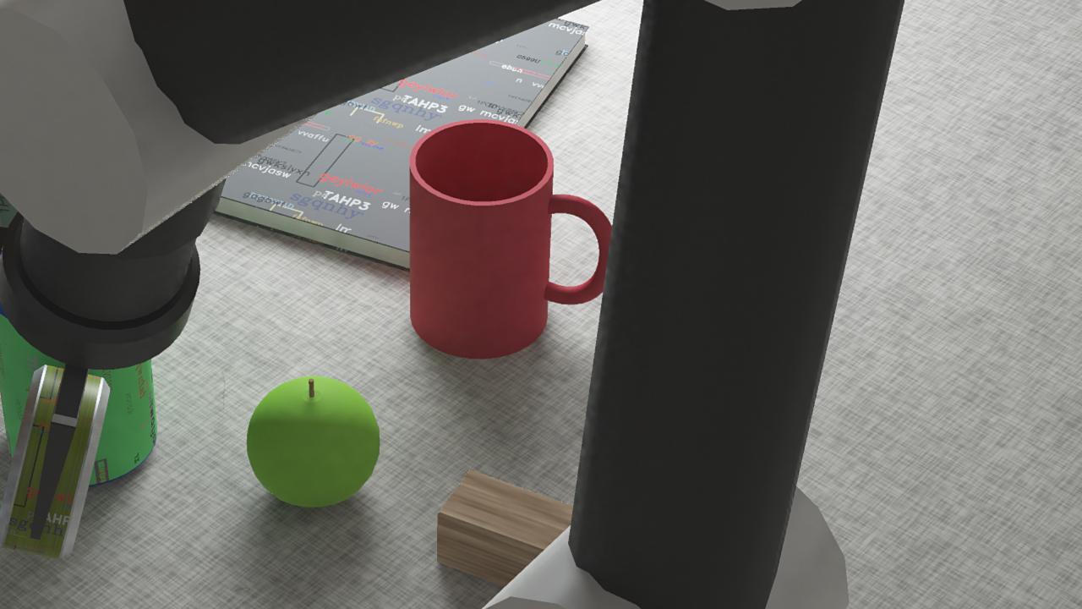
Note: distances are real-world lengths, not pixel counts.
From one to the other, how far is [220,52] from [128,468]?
0.447 meters

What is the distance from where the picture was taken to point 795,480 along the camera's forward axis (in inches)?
34.08

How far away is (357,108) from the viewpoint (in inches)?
57.66

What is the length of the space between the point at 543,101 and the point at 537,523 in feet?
1.279

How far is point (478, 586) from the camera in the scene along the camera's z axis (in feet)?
3.916

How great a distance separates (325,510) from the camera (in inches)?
48.42

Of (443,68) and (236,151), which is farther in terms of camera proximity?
(443,68)

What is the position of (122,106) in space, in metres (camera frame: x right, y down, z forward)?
(-0.141, -0.067, 0.850)

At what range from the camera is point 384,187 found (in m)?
1.407

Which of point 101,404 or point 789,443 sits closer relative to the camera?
point 789,443

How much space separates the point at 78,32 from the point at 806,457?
536mm

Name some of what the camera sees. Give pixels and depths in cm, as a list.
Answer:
- mug (491, 244): 127.1 cm

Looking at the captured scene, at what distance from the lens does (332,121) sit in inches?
57.25

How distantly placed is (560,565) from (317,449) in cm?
31.9

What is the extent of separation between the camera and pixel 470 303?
1.296 m

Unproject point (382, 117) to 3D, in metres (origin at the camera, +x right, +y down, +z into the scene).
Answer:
(-0.092, -0.109, 1.459)

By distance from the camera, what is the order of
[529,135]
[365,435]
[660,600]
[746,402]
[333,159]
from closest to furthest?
[746,402]
[660,600]
[365,435]
[529,135]
[333,159]

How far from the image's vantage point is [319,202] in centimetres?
139.5
